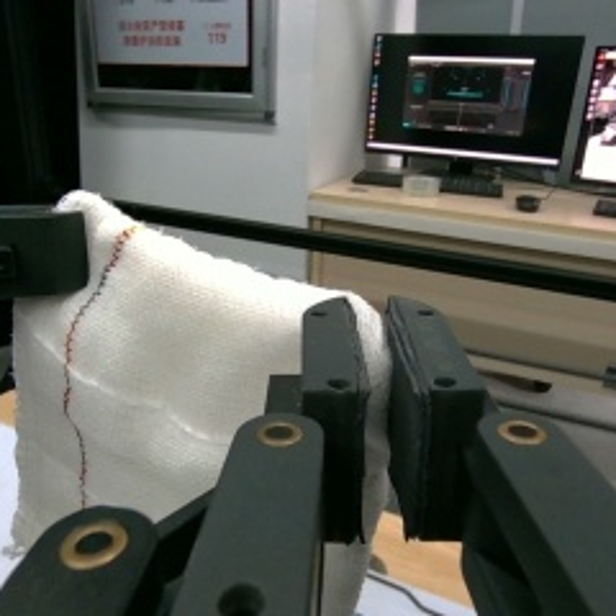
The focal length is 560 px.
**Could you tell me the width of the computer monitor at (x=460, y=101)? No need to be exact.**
37 centimetres

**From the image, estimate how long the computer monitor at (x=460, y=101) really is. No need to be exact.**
60 centimetres

